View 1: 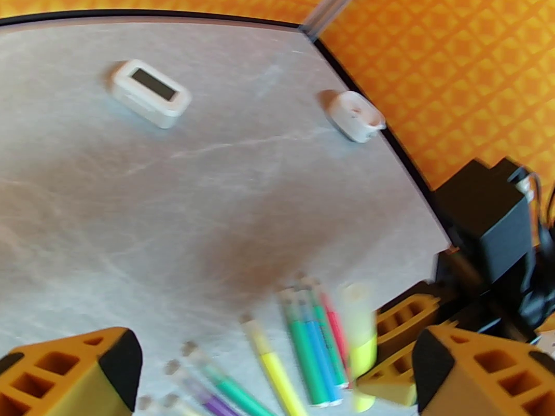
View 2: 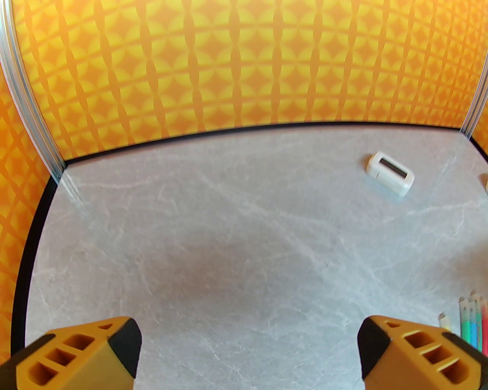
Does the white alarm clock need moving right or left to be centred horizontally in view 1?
Right.
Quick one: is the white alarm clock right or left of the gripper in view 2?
Right.
